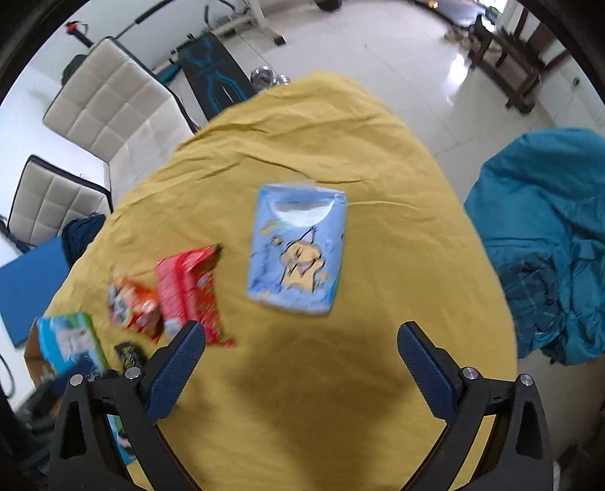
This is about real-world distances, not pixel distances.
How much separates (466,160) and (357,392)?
1193 millimetres

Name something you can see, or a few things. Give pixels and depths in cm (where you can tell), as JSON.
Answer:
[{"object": "blue printed wall", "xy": [68, 344]}, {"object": "red packet", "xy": [188, 291], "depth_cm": 19.7}, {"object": "light blue tissue pack", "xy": [298, 249], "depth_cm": 17.9}, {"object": "black packet", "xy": [130, 355], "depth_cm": 22.8}, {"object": "orange snack bag", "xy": [130, 306], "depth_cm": 18.9}]

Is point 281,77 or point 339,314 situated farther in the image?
point 281,77

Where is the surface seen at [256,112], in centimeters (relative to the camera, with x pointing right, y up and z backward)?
(-4.8, 16.2, -22.2)

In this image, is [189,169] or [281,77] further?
[281,77]

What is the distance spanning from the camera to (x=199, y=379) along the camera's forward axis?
8.71 inches

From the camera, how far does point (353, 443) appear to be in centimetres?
18.8

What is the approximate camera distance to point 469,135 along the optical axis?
2.818 feet

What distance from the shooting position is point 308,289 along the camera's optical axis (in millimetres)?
181

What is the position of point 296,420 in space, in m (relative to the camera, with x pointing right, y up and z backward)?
(-0.003, -0.170, -0.200)

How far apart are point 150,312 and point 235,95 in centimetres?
110.7

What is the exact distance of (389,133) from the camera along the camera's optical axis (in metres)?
0.20

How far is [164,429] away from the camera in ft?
0.76

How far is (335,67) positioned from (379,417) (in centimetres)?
145.6

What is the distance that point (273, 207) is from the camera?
0.598ft

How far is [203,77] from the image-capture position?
0.90 meters

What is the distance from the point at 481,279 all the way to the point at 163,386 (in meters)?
0.26

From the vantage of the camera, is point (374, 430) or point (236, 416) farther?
point (236, 416)
